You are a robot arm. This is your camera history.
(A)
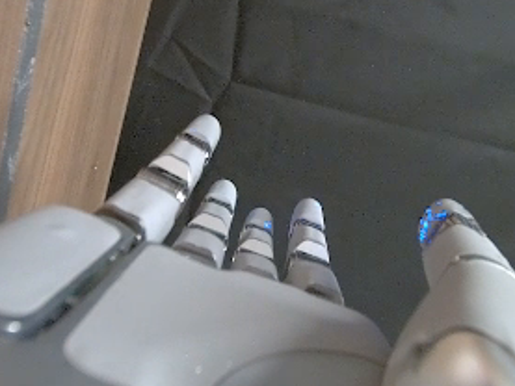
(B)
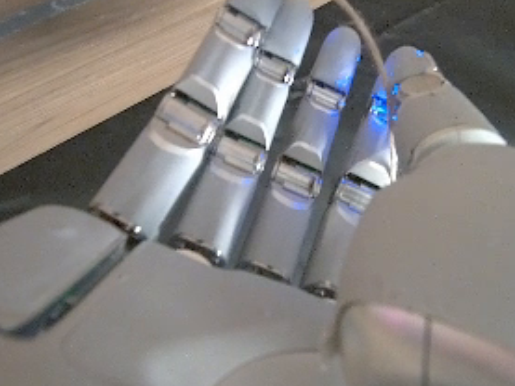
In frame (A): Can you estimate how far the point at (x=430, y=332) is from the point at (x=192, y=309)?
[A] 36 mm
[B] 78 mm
[A]
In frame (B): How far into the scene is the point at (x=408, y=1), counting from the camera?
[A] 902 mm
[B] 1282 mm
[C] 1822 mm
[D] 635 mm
[D]
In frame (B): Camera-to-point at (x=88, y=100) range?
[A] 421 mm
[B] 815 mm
[A]
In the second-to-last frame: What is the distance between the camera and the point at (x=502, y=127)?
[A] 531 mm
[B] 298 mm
[A]
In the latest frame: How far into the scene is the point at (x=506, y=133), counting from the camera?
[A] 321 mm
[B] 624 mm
[B]
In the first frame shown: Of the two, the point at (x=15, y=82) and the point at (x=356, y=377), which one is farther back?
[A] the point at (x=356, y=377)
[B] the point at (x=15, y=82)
[B]
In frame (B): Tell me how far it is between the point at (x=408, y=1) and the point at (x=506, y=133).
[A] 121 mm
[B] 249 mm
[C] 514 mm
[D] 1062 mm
[B]
